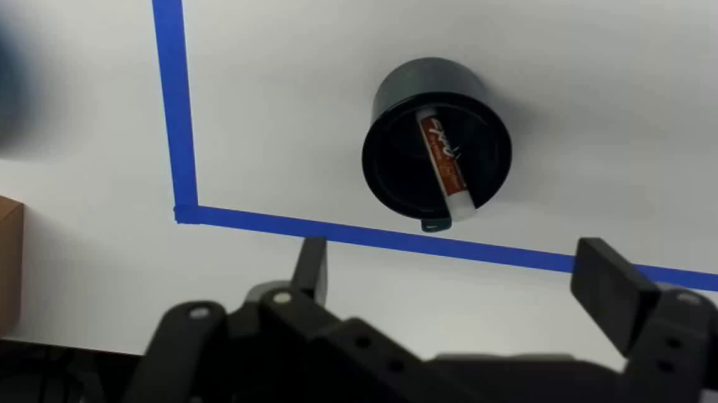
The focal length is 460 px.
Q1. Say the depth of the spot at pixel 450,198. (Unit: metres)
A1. 0.327 m

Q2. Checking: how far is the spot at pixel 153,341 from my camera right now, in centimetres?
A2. 9.8 cm

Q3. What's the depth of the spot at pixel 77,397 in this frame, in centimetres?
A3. 117.7 cm

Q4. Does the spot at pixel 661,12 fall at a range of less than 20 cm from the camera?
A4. no

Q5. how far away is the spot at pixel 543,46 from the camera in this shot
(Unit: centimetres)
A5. 36.1 cm

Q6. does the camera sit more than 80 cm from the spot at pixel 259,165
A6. no

